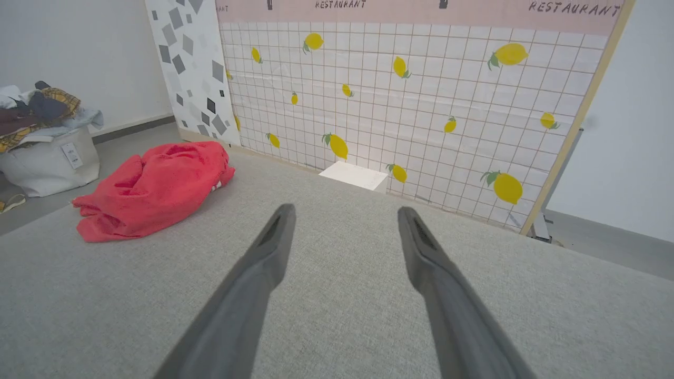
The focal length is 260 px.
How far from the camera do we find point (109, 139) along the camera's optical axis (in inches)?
62.39

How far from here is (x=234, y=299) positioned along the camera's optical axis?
0.067 metres

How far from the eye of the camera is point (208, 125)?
4.470ft

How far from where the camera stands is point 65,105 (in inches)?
39.81

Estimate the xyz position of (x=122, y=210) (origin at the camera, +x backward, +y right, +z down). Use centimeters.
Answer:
(-29.7, -25.1, 2.4)

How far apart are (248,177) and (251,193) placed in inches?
2.48

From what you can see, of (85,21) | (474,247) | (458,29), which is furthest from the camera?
(85,21)

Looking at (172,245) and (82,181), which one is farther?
(82,181)

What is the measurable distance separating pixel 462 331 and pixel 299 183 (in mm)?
392

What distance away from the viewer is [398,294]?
250mm

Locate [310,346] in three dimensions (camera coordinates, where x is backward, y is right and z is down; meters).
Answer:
(-0.209, -0.021, 0.127)

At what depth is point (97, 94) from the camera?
57.41 inches

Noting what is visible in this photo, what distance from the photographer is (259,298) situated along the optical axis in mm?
74

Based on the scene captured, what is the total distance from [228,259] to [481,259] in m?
0.285

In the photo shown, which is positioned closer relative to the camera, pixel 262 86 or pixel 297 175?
pixel 297 175

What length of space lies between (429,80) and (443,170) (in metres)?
0.281

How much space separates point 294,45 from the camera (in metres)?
0.910

